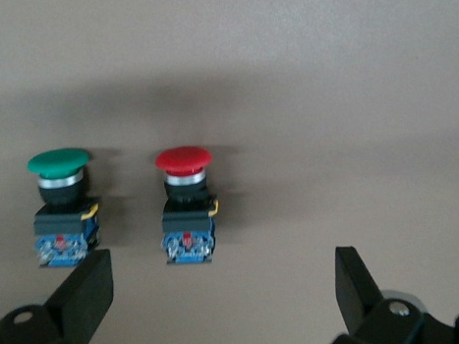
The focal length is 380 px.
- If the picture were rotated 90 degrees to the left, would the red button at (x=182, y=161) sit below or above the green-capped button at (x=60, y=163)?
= above
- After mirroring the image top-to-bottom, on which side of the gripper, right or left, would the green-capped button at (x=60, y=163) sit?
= left
